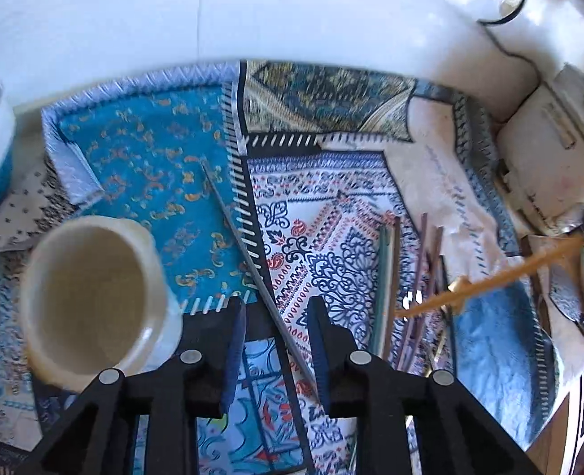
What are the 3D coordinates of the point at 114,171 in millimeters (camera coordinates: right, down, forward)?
(-175, -65, 227)

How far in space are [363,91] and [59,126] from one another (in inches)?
14.61

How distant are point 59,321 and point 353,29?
14.58 inches

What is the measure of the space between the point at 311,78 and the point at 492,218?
0.310 metres

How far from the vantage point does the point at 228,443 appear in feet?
0.527

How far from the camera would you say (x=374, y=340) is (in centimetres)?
21.7

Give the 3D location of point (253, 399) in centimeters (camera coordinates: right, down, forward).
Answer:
(-2.8, 12.2, 18.1)

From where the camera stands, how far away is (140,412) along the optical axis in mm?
60

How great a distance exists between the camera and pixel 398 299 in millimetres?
243

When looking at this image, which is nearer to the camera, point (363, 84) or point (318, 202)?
point (318, 202)

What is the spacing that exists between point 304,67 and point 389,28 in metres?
0.118

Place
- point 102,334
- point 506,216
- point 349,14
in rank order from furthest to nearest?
point 506,216
point 349,14
point 102,334

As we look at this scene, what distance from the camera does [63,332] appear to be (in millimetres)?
110

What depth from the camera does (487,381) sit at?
0.229 meters

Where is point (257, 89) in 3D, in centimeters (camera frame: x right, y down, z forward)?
(-3.8, -16.9, 28.2)

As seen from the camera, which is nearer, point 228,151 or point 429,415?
point 429,415

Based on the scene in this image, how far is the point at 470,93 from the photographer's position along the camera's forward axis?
1.132 ft

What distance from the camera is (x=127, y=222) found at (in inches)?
4.92

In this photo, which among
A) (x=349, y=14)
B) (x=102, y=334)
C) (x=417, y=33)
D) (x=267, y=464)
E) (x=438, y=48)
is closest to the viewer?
(x=102, y=334)

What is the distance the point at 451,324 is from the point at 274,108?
0.314 meters

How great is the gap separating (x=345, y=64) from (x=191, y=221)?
25.7 centimetres

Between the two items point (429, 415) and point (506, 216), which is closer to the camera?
point (429, 415)

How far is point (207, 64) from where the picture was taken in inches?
9.26
